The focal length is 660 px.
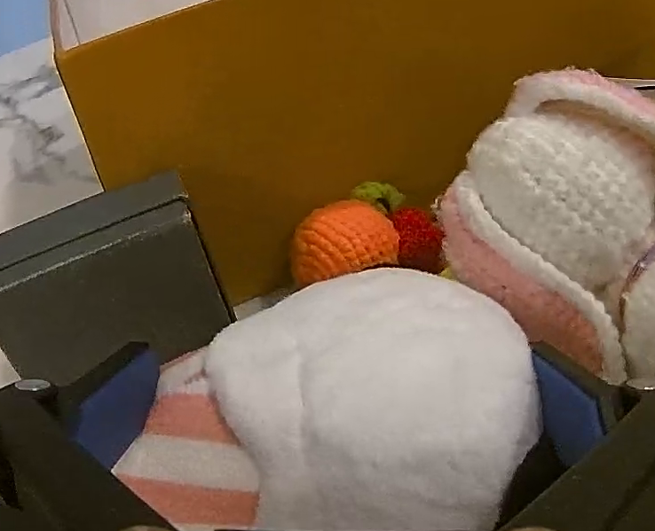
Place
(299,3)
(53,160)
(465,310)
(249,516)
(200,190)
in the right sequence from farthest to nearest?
(53,160) > (200,190) > (299,3) > (465,310) > (249,516)

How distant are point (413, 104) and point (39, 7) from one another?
1.877 m

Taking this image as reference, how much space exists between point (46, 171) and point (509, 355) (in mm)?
346

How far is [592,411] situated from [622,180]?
0.250ft

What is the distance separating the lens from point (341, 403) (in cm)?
12.1

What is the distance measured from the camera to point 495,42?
0.239m

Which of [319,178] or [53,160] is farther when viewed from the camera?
[53,160]

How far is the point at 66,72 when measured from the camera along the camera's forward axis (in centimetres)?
18.6

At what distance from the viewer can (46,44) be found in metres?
0.611

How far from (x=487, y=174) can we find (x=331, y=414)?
81 mm

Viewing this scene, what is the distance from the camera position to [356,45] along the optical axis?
0.218 metres

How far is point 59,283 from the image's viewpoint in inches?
7.15

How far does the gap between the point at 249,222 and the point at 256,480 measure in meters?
0.136

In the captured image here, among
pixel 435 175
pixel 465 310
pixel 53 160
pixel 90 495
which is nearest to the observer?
pixel 90 495

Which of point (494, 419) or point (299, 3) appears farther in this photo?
point (299, 3)

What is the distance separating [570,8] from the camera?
0.244 metres

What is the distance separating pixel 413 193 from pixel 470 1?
0.079 metres

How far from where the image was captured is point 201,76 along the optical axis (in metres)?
0.204

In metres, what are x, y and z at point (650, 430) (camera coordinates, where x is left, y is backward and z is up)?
(-0.046, -0.085, -0.025)

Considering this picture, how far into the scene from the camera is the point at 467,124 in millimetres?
255

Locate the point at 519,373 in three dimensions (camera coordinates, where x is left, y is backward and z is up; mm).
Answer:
(-37, -125, -22)

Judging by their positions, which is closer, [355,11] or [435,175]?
[355,11]

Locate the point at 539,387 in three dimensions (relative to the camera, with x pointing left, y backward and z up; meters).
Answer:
(-0.041, -0.125, -0.025)
